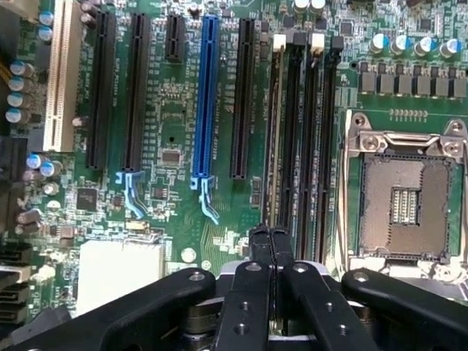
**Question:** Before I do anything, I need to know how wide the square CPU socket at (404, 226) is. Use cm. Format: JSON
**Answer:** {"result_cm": 4.8}

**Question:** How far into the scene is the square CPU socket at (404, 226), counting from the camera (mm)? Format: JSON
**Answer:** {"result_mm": 196}

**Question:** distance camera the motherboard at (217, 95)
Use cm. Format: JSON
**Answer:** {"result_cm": 20.2}

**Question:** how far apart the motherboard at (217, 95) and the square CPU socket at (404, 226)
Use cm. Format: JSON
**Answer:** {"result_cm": 12.9}

